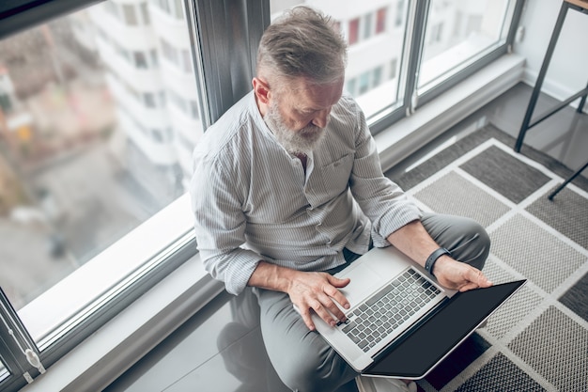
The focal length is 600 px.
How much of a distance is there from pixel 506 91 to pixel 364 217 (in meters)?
1.38

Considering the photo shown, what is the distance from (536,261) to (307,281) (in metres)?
1.00

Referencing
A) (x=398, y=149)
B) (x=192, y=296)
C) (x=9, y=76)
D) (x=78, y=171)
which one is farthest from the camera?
(x=398, y=149)

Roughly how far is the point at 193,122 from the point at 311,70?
0.65 m

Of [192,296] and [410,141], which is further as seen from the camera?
[410,141]

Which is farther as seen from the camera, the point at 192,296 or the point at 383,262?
the point at 192,296

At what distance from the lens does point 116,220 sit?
74.6 inches

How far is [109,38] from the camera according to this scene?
1.54m

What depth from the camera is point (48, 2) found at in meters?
1.30

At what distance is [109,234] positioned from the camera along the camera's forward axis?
1893 millimetres

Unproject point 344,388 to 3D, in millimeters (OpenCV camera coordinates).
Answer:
(150, 574, 1792)

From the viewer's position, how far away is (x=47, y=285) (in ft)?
5.85

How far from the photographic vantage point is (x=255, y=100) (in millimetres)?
1562

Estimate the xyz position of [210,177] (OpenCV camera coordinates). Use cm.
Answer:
(-21, -5, 155)

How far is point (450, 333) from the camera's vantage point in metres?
1.51

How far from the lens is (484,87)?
2.76 meters

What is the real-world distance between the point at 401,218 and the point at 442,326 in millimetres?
350

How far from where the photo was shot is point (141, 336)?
1901mm

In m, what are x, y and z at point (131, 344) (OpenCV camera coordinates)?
(-0.51, 0.47, 1.88)

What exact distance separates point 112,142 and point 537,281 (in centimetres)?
149

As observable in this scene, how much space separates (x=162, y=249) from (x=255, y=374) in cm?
52

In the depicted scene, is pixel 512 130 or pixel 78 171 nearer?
pixel 78 171

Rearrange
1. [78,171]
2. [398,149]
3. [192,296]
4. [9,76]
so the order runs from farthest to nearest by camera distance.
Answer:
1. [398,149]
2. [192,296]
3. [78,171]
4. [9,76]
